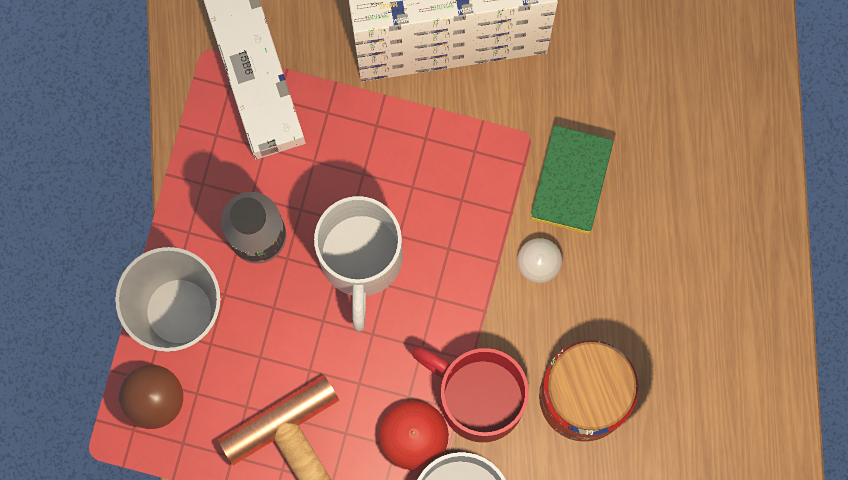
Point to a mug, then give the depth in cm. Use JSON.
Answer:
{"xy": [479, 392], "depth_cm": 238.1}

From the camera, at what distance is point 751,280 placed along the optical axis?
2397mm

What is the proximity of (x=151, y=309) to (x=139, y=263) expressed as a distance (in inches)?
3.87

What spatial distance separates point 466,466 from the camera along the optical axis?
2372mm

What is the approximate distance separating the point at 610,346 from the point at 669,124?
256mm

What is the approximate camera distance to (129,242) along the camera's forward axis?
3.29m

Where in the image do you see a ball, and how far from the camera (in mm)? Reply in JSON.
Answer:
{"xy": [539, 260], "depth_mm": 2360}

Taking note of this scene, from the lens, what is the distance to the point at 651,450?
93.61 inches

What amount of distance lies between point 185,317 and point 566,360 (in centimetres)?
35.9

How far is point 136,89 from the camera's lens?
331.6 cm

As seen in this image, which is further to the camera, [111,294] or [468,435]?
[111,294]

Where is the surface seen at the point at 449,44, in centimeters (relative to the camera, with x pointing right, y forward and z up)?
(2.2, 231.7, 16.9)

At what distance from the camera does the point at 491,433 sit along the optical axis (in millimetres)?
2278

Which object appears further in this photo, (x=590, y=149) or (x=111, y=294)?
(x=111, y=294)

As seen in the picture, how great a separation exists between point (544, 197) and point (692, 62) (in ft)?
0.61

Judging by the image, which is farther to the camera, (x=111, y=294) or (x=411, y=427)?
(x=111, y=294)

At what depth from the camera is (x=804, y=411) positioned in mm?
2382

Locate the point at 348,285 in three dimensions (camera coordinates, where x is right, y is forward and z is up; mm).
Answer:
(-65, 2321, -39)

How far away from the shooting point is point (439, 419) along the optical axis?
2.34m
